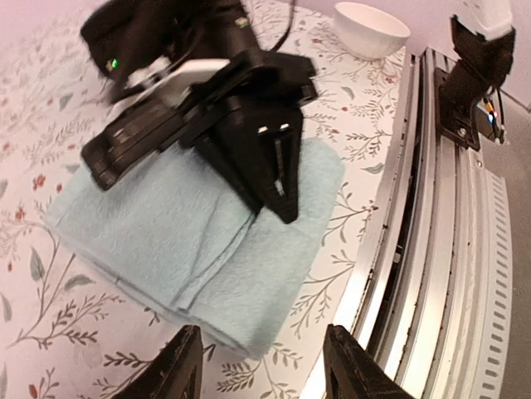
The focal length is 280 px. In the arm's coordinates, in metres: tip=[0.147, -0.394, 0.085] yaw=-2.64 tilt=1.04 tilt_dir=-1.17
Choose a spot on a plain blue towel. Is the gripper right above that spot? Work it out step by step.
Plain blue towel: pixel (170, 234)
Going straight down, the gripper lands at: (246, 347)
Gap right in the image ~ -0.055 m
Gap up in the image ~ 0.077 m
Image right, in the arm's axes = (cos(yaw), sin(yaw)) = (cos(-2.64), sin(-2.64)) = (-0.877, -0.481)
Image up, in the arm's axes = (-sin(yaw), cos(yaw)) = (0.481, -0.877)
Move = gap right * image right + gap up * image up = -0.055 * (-0.877, -0.481) + 0.077 * (0.481, -0.877) = (0.085, -0.041) m
Target = tip + move = (0.147, -0.394) + (0.085, -0.041) = (0.232, -0.435) m
Length of the move = sqrt(0.085**2 + (-0.041)**2) = 0.094 m
Lined up (within 0.02 m)? 0.094 >= 0.02, so no
